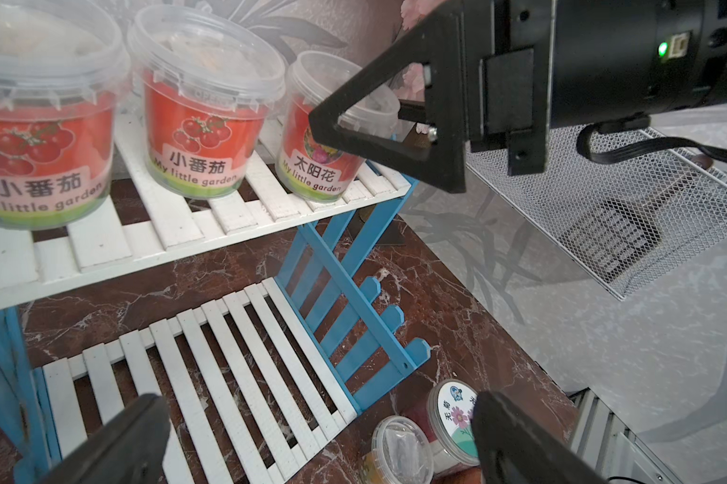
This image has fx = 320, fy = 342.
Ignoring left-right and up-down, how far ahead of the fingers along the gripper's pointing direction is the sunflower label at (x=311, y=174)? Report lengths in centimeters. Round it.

Close to 13cm.

